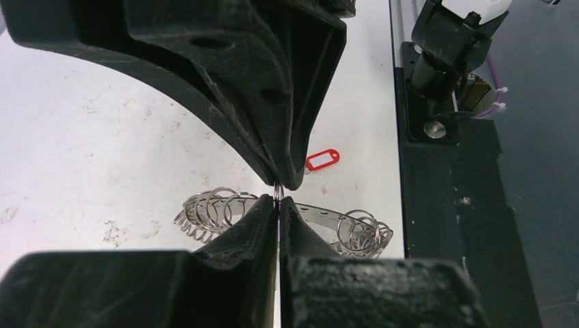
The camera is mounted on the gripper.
Q: Please tell me the depth of the surface at column 326, row 63 as seen from the camera.
A: Estimated at 11.7 centimetres.
Q: Is the surface at column 238, row 251 out past 4 centimetres from the camera? (yes/no)
A: Yes
Q: Need to know if the surface at column 131, row 110 is further from the camera than the surface at column 374, row 35. (yes/no)
A: No
Q: Please tell me the depth of the surface at column 267, row 148 as seen from the camera.
A: Somewhere near 11.5 centimetres.
Q: Which is farther from the spot the photo was taken from, the surface at column 502, row 154 or the surface at column 408, row 250?
A: The surface at column 502, row 154, I'd say.
